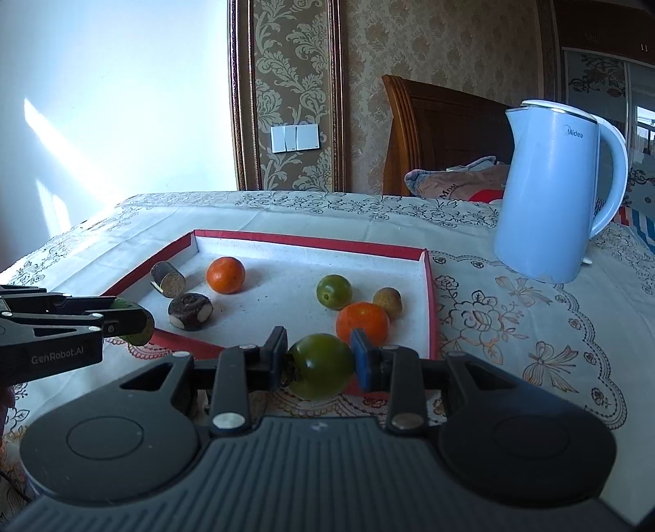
As seen in the photo, which lies farther from the camera: the white wall located at (102, 102) or the point at (518, 112)? -> The white wall located at (102, 102)
What's the distance from my viewpoint to the point at (391, 124)? -> Approx. 121.3 cm
Which is closer to where the photo was taken from, the point at (317, 382) or the point at (538, 219)? -> The point at (317, 382)
